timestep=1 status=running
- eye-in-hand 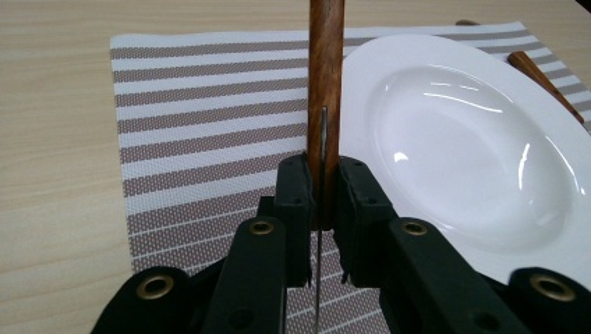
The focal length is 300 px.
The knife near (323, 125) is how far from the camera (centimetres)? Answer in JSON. {"answer_cm": 9.7}
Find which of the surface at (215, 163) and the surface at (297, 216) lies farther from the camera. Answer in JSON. {"answer": "surface at (215, 163)"}
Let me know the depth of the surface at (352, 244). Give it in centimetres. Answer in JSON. {"answer_cm": 8.1}
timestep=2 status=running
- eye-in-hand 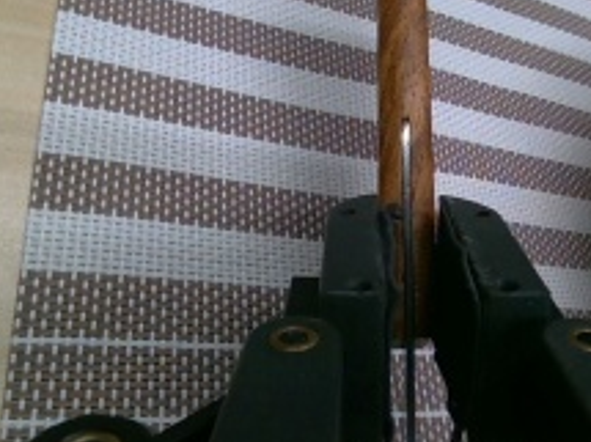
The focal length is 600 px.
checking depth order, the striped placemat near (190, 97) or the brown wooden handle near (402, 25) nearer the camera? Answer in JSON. {"answer": "brown wooden handle"}
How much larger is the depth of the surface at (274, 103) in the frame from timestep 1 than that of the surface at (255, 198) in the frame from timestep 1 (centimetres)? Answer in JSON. {"answer_cm": 4.2}
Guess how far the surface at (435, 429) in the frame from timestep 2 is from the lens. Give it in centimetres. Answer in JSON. {"answer_cm": 11.9}
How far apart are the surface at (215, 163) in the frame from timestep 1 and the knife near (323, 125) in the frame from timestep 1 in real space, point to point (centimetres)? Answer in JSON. {"answer_cm": 11.6}
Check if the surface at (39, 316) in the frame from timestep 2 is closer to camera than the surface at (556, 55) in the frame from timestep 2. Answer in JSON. {"answer": true}
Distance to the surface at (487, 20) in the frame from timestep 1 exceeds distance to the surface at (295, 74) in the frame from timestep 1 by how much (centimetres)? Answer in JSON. {"answer_cm": 11.3}
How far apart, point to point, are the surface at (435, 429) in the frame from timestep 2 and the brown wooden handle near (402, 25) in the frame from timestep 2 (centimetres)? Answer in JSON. {"answer_cm": 7.9}
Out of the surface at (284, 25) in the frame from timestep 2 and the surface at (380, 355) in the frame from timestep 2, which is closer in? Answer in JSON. {"answer": "surface at (380, 355) in the frame from timestep 2"}
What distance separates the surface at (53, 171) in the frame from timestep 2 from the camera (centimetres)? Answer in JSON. {"answer_cm": 11.4}
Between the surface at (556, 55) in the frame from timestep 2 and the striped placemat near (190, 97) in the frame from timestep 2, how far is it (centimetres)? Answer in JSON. {"answer_cm": 12.7}
